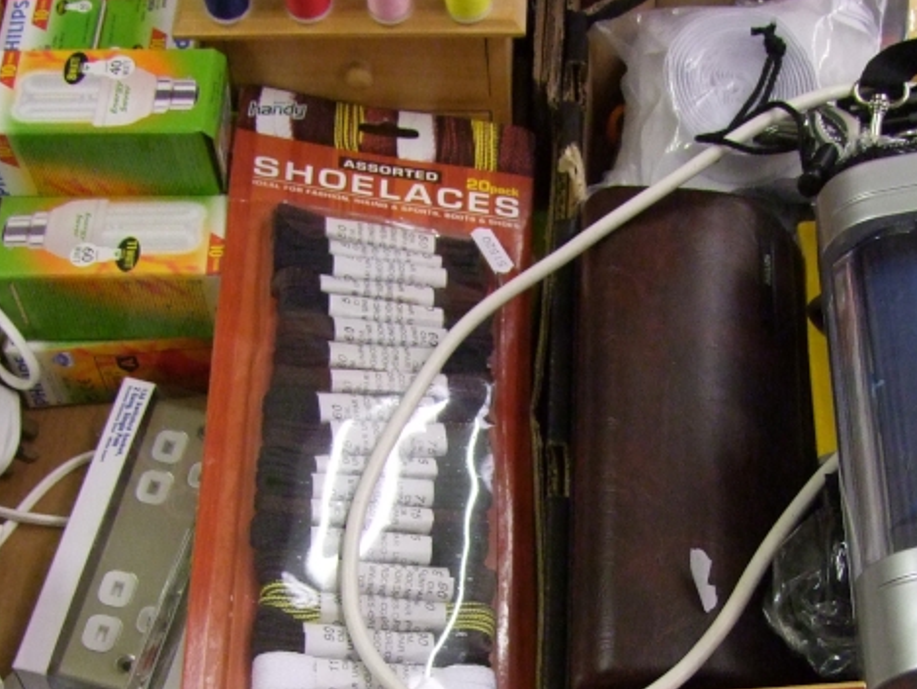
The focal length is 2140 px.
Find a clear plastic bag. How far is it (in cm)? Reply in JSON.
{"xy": [726, 75], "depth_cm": 88.3}
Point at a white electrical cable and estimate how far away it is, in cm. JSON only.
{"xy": [413, 404], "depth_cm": 80.6}
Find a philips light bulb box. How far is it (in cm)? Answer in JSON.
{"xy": [96, 122], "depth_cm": 83.6}
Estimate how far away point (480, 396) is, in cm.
85.7
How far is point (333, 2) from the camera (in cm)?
85.2
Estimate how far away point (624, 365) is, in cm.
80.0
